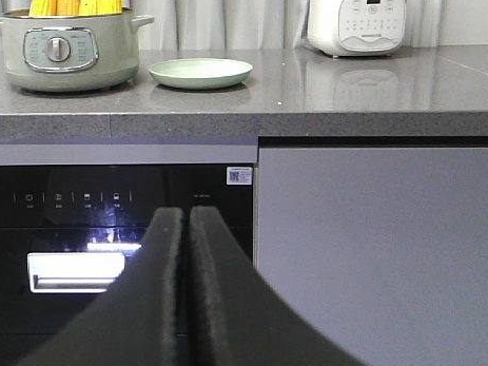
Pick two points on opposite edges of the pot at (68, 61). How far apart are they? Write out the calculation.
True size ≈ 12.4 cm
Edge pixels: (68, 15), (69, 90)
Size in the image = √((69 − 68)² + (90 − 15)²) = 75 px
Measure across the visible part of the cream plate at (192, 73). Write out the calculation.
True size ≈ 17.5 cm
Edge pixels: (151, 73), (249, 73)
Size in the image = 249 − 151 = 98 px
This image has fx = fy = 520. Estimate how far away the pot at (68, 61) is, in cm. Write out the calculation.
Depth = focal length × true size / size in the image = 520 × 12.4 / 75 = 86.0 cm
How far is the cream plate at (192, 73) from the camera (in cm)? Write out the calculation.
Depth = focal length × true size / size in the image = 520 × 17.5 / 98 = 92.9 cm
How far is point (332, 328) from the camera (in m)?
0.892
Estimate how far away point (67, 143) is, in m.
0.814
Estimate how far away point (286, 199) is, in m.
0.829
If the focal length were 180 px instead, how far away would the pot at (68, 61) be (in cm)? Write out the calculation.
Depth = focal length × true size / size in the image = 180 × 12.4 / 75 = 29.8 cm
